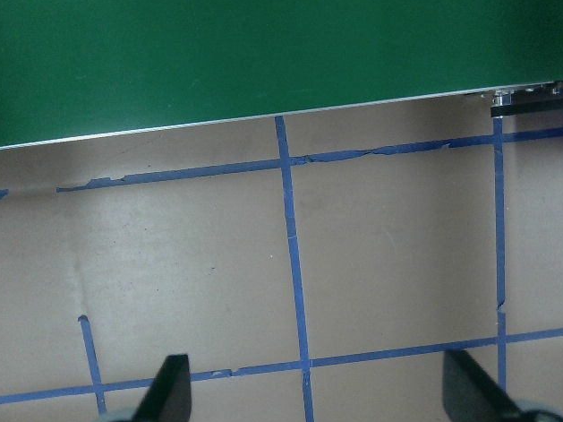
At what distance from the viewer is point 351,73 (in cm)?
37.1

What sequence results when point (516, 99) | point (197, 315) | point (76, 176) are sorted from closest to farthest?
point (516, 99) < point (76, 176) < point (197, 315)

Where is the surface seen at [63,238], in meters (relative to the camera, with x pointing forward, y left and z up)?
(0.459, 0.241, -0.031)

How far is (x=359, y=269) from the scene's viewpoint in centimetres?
47.7

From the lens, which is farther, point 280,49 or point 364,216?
point 364,216

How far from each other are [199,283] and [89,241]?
0.128 meters

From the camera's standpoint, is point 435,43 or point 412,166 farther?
point 412,166

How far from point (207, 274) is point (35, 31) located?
285 millimetres

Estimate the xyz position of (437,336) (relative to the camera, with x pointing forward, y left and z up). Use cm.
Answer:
(49.4, -18.5, -14.9)

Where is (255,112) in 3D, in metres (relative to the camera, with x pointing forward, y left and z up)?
(0.373, 0.023, 0.088)

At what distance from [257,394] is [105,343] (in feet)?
0.616

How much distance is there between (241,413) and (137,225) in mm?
257

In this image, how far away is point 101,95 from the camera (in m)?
0.368

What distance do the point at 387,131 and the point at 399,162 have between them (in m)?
0.037

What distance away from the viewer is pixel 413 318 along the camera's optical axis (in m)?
0.490

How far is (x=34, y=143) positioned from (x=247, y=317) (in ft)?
0.921

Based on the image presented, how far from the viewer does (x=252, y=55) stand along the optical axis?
0.367 metres

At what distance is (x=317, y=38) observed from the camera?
0.366 meters

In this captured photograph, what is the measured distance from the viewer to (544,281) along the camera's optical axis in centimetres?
48.8

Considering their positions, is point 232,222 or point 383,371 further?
point 383,371

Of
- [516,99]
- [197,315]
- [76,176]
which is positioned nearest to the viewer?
[516,99]

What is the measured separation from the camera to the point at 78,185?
1.478ft

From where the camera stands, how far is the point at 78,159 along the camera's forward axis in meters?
0.446
